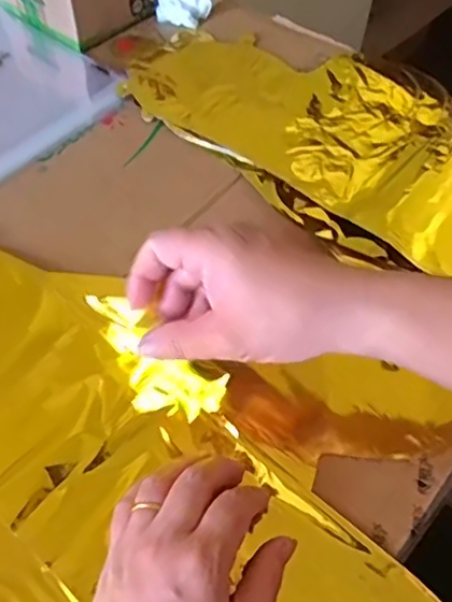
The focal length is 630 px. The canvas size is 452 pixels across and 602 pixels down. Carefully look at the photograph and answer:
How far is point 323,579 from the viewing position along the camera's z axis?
13.21 inches

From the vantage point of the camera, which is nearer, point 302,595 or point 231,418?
point 302,595

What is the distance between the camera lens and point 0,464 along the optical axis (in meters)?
0.357

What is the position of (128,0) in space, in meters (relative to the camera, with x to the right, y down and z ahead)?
(-0.095, -0.290, 0.611)

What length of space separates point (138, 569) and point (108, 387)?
0.126 meters

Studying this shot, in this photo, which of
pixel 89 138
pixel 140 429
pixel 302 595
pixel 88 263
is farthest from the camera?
pixel 89 138

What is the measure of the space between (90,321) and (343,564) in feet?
0.702

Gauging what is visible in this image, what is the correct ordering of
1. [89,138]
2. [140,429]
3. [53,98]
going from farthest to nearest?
1. [53,98]
2. [89,138]
3. [140,429]

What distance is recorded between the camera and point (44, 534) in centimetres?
33.8

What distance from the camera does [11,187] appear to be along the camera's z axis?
0.492m

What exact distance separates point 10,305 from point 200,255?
0.174 m

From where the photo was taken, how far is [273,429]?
1.257 feet

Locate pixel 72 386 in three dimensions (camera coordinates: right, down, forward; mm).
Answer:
(-97, 54, 389)

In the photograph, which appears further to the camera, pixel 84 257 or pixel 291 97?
pixel 291 97

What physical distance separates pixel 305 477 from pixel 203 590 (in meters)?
0.106

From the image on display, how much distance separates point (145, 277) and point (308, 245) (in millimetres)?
147

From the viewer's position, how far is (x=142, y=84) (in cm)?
55.8

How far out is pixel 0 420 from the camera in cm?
37.4

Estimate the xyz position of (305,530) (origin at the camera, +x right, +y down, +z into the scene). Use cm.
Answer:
(4.4, 12.8, 34.7)

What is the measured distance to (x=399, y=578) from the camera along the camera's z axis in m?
0.336

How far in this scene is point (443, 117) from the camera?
1.828 feet

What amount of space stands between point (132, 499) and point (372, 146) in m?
0.351

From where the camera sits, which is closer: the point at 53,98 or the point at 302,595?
the point at 302,595
